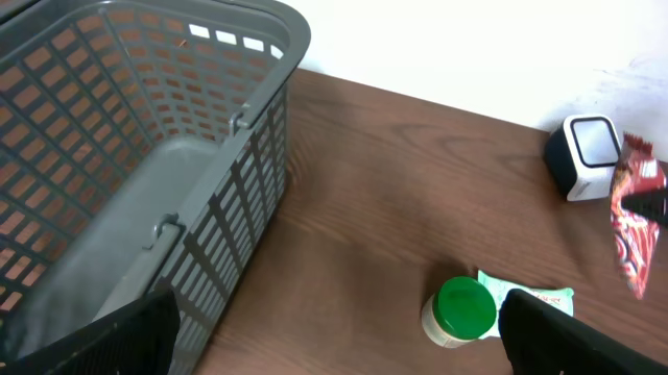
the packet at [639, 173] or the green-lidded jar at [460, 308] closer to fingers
the green-lidded jar

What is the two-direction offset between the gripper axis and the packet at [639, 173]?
right: 11.8 inches, then down: 2.4 inches

